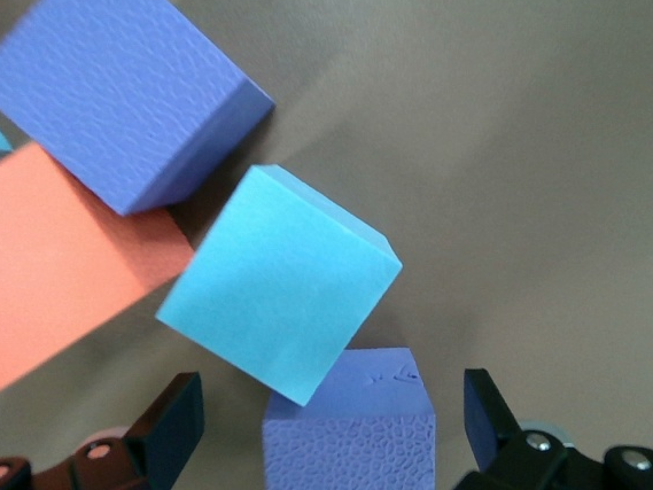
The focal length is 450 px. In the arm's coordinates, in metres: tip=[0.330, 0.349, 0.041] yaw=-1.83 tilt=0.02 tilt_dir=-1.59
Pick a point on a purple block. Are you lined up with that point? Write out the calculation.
Purple block: pixel (362, 435)
Going straight down, the gripper lands at: (337, 333)
Gap right in the picture ~ 0.010 m
Gap up in the picture ~ -0.012 m
Picture right, in the arm's axes = (cos(yaw), sin(yaw)) = (cos(-1.83), sin(-1.83)) = (-0.256, -0.967)
Picture up, in the arm's axes = (-sin(yaw), cos(yaw)) = (0.967, -0.256)
Move = gap right * picture right + gap up * picture up = 0.010 * (-0.256, -0.967) + (-0.012) * (0.967, -0.256) = (-0.014, -0.007) m
New position = tip + move = (0.330, 0.349) + (-0.014, -0.007) = (0.316, 0.342) m
Distance to move = sqrt((-0.014)**2 + (-0.007)**2) = 0.016 m
Lined up (within 0.02 m)? 0.016 < 0.02, so yes
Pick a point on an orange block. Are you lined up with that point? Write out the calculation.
Orange block: pixel (74, 261)
Going straight down, the gripper lands at: (337, 333)
Gap right in the picture ~ -0.082 m
Gap up in the picture ~ 0.049 m
Picture right, in the arm's axes = (cos(yaw), sin(yaw)) = (cos(-1.83), sin(-1.83)) = (-0.256, -0.967)
Picture up, in the arm's axes = (-sin(yaw), cos(yaw)) = (0.967, -0.256)
Move = gap right * picture right + gap up * picture up = -0.082 * (-0.256, -0.967) + 0.049 * (0.967, -0.256) = (0.068, 0.067) m
New position = tip + move = (0.330, 0.349) + (0.068, 0.067) = (0.398, 0.416) m
Distance to move = sqrt(0.068**2 + 0.067**2) = 0.095 m
Lined up (within 0.02 m)? 0.095 >= 0.02, so no
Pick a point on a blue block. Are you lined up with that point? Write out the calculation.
Blue block: pixel (109, 77)
Going straight down, the gripper lands at: (337, 333)
Gap right in the picture ~ -0.066 m
Gap up in the picture ~ 0.106 m
Picture right, in the arm's axes = (cos(yaw), sin(yaw)) = (cos(-1.83), sin(-1.83)) = (-0.256, -0.967)
Picture up, in the arm's axes = (-sin(yaw), cos(yaw)) = (0.967, -0.256)
Move = gap right * picture right + gap up * picture up = -0.066 * (-0.256, -0.967) + 0.106 * (0.967, -0.256) = (0.119, 0.037) m
New position = tip + move = (0.330, 0.349) + (0.119, 0.037) = (0.449, 0.386) m
Distance to move = sqrt(0.119**2 + 0.037**2) = 0.125 m
Lined up (within 0.02 m)? 0.125 >= 0.02, so no
